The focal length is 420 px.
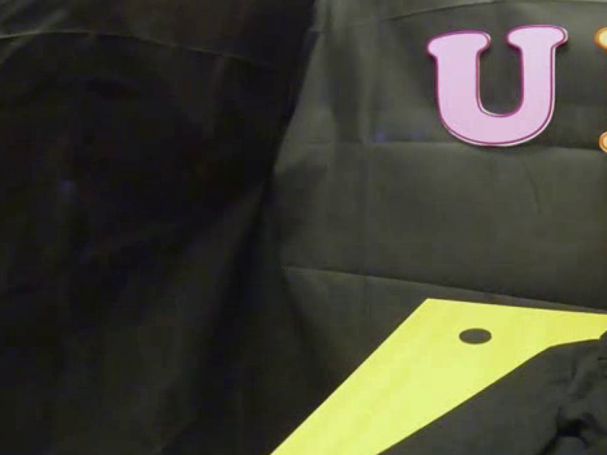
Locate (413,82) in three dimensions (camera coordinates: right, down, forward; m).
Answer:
(0.212, -0.367, 0.843)

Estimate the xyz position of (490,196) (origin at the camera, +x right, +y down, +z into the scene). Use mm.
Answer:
(359, -73, 740)

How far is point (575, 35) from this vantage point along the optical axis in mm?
581

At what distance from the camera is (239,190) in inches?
35.53

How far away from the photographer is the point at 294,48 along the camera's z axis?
95.7 cm

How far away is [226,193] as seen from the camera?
0.87 metres

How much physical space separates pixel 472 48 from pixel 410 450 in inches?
32.15

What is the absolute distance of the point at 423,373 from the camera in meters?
0.47

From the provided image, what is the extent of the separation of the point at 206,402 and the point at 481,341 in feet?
1.83

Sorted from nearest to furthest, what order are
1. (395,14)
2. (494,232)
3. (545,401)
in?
1. (545,401)
2. (494,232)
3. (395,14)

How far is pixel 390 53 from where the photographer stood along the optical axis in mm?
882

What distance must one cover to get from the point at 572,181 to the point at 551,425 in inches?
20.65

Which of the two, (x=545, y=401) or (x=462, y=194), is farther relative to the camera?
(x=462, y=194)

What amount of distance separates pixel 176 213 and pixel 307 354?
529 millimetres

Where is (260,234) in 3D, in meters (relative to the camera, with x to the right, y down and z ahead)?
(-0.102, 0.016, 0.962)

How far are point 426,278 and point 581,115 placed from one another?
49.7 cm

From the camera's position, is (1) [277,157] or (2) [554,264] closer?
(2) [554,264]

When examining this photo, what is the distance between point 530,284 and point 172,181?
0.72 m

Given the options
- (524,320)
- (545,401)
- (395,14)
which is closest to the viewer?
(545,401)

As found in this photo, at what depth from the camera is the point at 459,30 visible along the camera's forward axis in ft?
2.48

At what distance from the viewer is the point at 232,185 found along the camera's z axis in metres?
0.88

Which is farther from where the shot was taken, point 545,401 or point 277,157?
point 277,157

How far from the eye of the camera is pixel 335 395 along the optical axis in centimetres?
46.1
